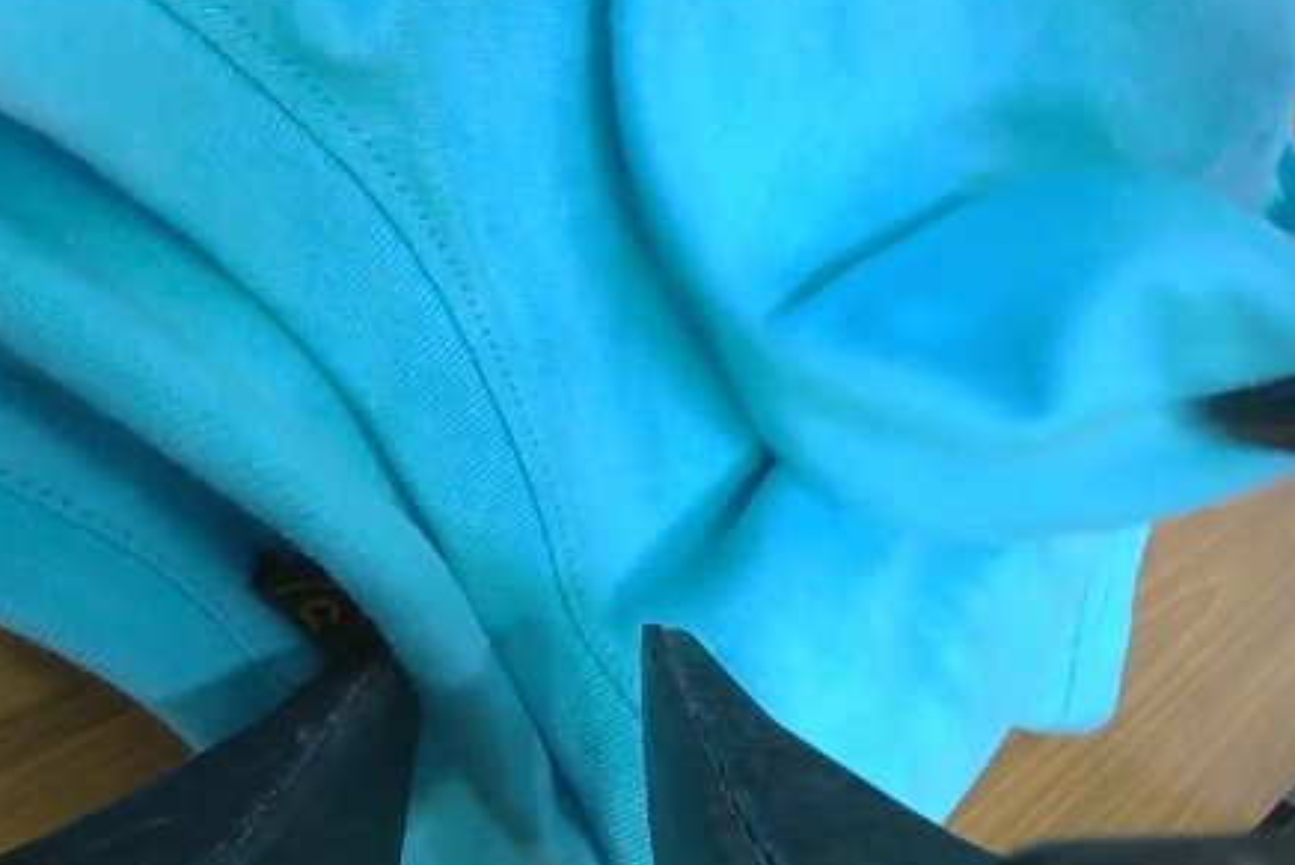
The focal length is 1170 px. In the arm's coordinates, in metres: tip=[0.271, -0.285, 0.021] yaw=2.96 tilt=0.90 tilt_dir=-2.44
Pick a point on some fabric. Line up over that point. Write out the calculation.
Fabric: at (723, 215)
Spot straight below the gripper: (508, 641)
Error right in the image ≈ 0.037 m
Error up in the image ≈ 0.054 m
Image right, in the arm's axes = (cos(yaw), sin(yaw)) = (cos(2.96), sin(2.96)) = (-0.984, 0.181)
Image up, in the arm's axes = (-sin(yaw), cos(yaw)) = (-0.181, -0.984)
Move = error right × image right + error up × image up = 0.037 × (-0.984, 0.181) + 0.054 × (-0.181, -0.984) = (-0.046, -0.046) m
Target = tip + move = (0.271, -0.285) + (-0.046, -0.046) = (0.225, -0.331) m
Distance to move = √((-0.046)² + (-0.046)²) = 0.065 m
Already lined up (within 0.02 m)? 0.065 ≥ 0.02, so no
